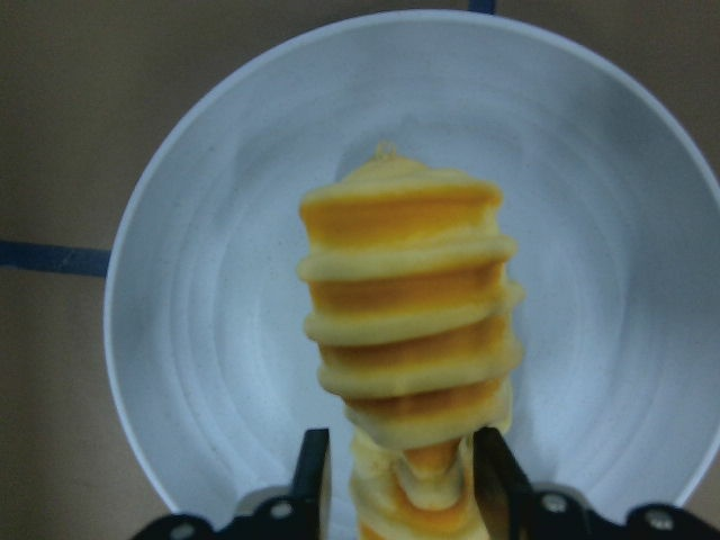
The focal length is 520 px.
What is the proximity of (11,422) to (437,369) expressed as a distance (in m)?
0.174

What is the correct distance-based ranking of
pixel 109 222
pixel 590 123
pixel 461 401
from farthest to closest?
pixel 109 222
pixel 590 123
pixel 461 401

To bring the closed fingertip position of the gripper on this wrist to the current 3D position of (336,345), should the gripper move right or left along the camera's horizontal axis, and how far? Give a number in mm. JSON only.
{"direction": "left", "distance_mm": 19}

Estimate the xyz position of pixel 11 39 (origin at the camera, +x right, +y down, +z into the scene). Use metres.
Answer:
(-0.120, -0.079, 0.178)

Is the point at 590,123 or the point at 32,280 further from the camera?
the point at 32,280

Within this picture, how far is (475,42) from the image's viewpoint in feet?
0.501

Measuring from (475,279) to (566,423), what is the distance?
0.087 metres

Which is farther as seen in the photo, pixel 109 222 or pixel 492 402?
pixel 109 222

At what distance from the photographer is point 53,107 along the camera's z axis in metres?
0.182

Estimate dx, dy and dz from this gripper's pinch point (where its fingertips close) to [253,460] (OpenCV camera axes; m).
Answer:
(-0.052, 0.013, 0.035)

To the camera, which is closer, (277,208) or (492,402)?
(492,402)

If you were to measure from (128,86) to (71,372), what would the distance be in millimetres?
109

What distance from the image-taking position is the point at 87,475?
0.679ft

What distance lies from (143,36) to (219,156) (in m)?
0.053

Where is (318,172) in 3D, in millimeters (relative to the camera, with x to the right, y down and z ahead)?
(-15, -33, 179)

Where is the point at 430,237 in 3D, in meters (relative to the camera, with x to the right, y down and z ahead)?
(0.018, -0.008, 0.138)

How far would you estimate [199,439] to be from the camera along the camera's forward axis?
187 mm

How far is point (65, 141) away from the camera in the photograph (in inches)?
7.23

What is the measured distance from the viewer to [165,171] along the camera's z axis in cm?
15.8

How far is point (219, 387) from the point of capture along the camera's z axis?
7.50 inches

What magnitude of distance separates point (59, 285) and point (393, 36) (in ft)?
0.485

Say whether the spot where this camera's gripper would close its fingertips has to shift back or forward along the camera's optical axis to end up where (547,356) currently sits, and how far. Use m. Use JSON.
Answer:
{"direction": "forward", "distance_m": 0.028}

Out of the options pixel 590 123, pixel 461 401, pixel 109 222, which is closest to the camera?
pixel 461 401

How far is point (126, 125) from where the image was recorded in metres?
0.182

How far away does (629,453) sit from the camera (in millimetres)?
180

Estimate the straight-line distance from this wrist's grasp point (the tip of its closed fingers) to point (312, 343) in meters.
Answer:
0.053
